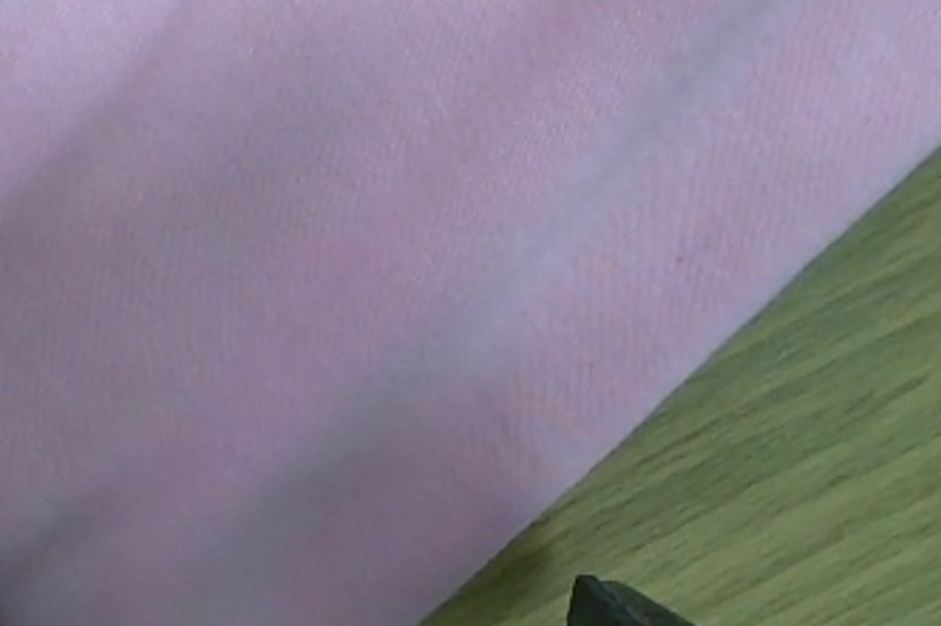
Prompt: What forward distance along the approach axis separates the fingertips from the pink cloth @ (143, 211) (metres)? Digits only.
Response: 0.025

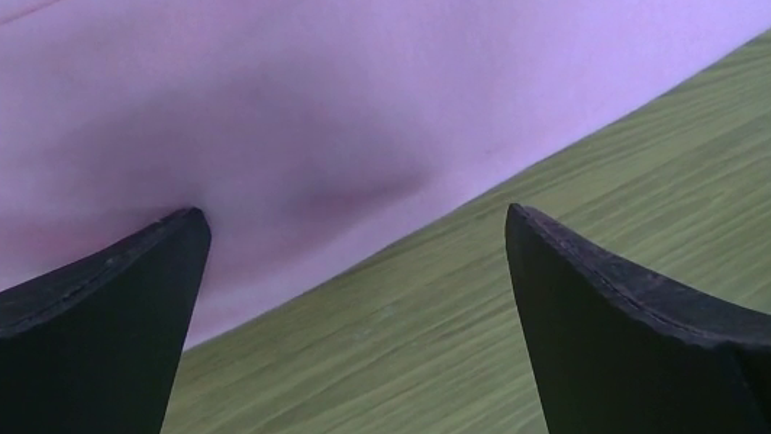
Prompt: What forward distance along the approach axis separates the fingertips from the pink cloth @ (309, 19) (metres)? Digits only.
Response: 0.032

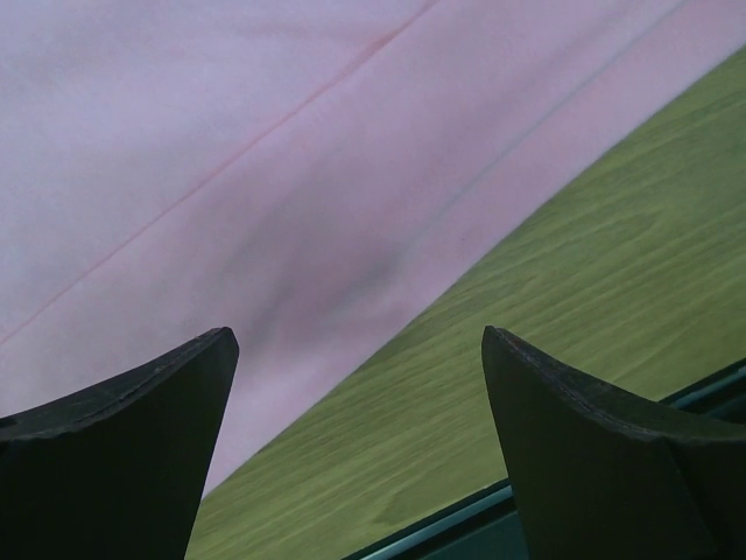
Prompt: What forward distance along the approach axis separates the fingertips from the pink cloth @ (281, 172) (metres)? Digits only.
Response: 0.061

